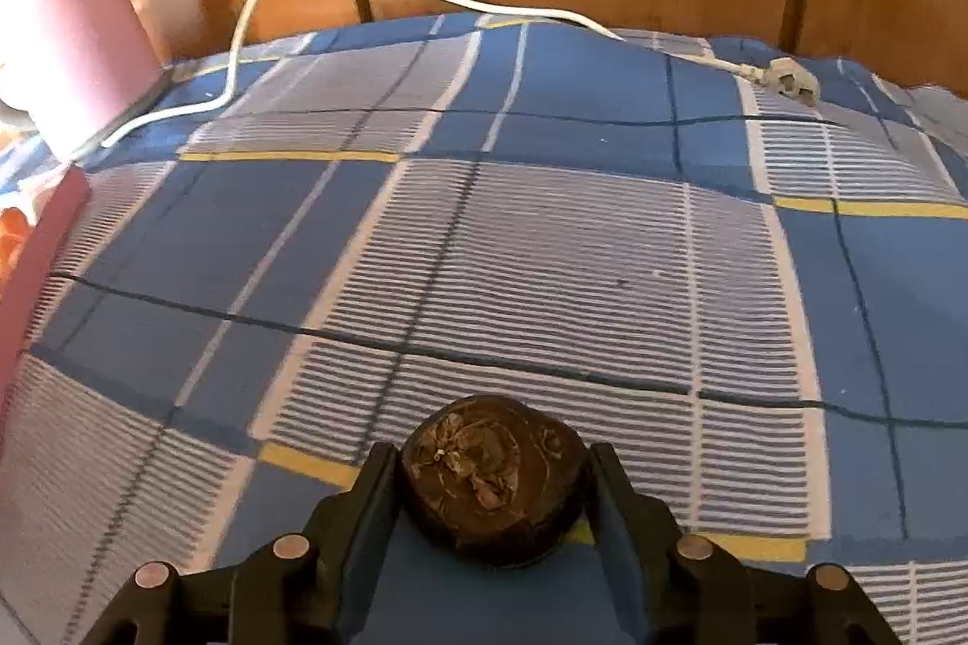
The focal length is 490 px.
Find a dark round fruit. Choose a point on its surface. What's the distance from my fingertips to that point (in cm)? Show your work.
Where the fingertips would meet: at (495, 458), depth ≈ 12.9 cm
Dark round fruit: at (493, 496), depth ≈ 10.1 cm
Forward = object depth − fingertip depth = 10.1 − 12.9 = -2.8 cm
Right of the fingertips ≈ -0.1 cm
Down from the fingertips ≈ 0.1 cm
Total distance = √(forward² + right² + down²) = √((-2.8)² + (-0.1)² + 0.1²) = 2.8 cm
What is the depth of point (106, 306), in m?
0.183
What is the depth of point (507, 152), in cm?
22.2
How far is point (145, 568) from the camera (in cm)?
6.2
